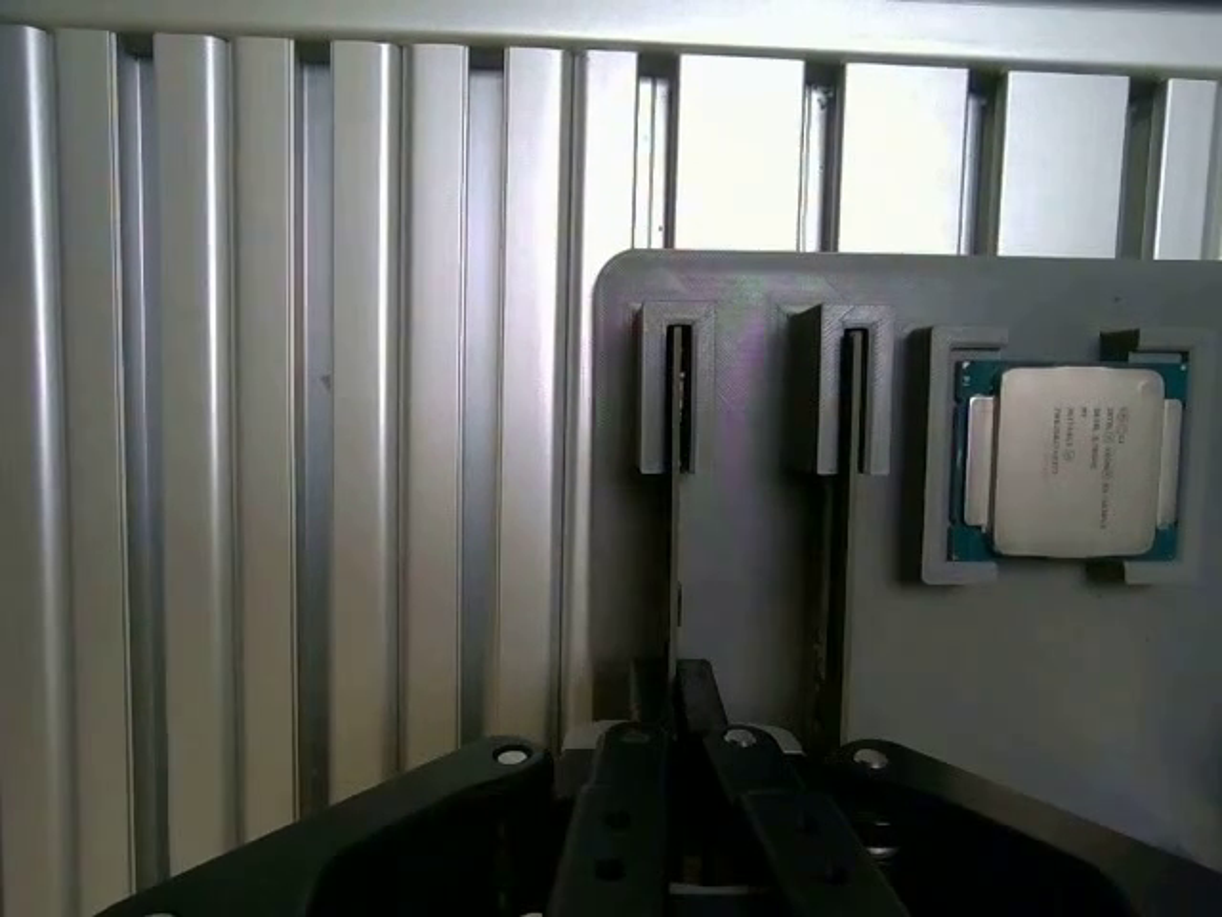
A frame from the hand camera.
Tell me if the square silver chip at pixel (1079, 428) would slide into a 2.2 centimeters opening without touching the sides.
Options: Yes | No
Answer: No
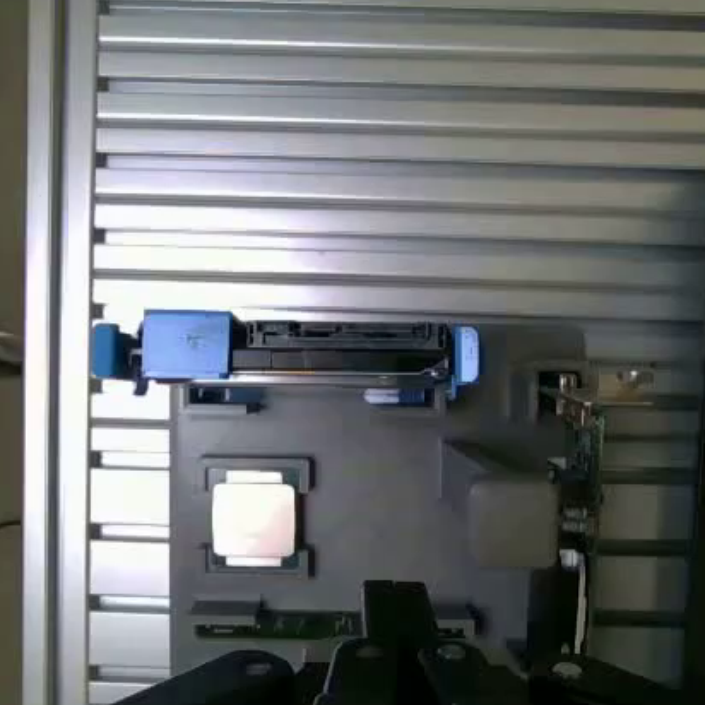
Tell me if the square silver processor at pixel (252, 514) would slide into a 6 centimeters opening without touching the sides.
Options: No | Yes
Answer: Yes
